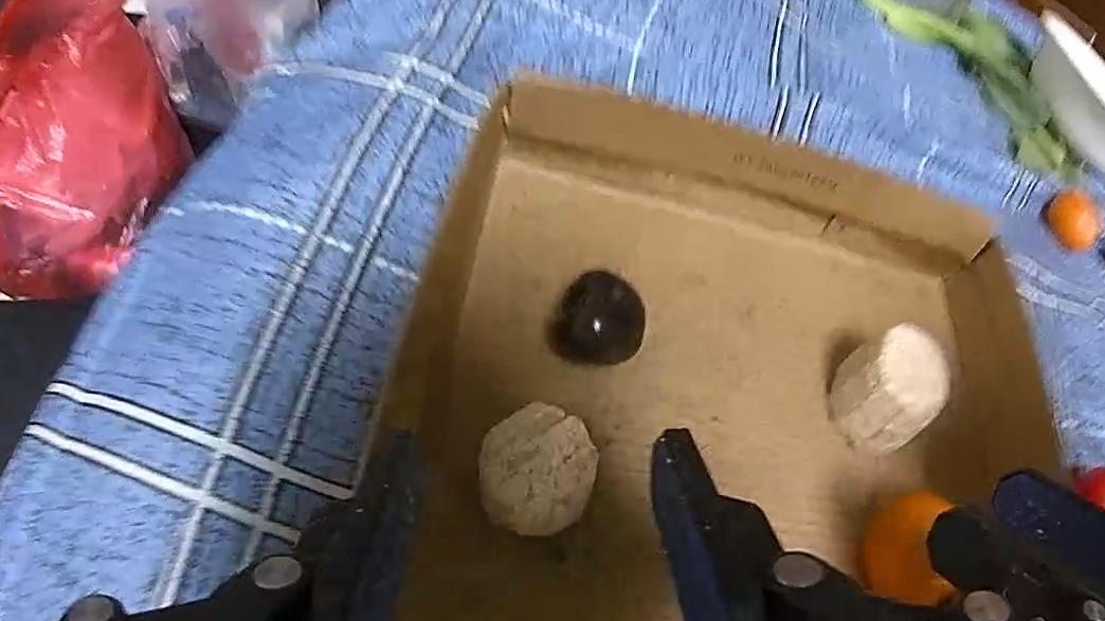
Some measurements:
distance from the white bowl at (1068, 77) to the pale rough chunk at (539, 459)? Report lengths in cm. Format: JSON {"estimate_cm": 43.7}
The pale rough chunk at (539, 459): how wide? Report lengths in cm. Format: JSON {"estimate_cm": 2.7}
